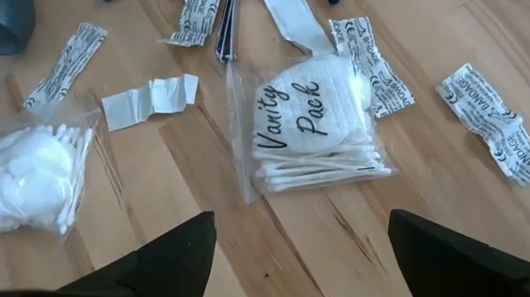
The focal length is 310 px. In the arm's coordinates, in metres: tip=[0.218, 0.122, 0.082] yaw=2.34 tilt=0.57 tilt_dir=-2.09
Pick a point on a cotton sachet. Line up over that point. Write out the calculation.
Cotton sachet: pixel (28, 179)
Going straight down, the gripper lands at: (319, 223)
Gap right in the image ≈ -0.195 m
Gap up in the image ≈ 0.029 m
Image right, in the arm's axes = (cos(yaw), sin(yaw)) = (cos(2.34), sin(2.34)) = (-0.696, 0.718)
Image up, in the arm's axes = (-sin(yaw), cos(yaw)) = (-0.718, -0.696)
Move = gap right × image right + gap up × image up = -0.195 × (-0.696, 0.718) + 0.029 × (-0.718, -0.696) = (0.115, -0.160) m
New position = tip + move = (0.218, 0.122) + (0.115, -0.160) = (0.333, -0.038) m
Distance to move = √(0.115² + (-0.160)²) = 0.197 m
Lined up before the move (within 0.02 m)? 0.197 ≥ 0.02, so no
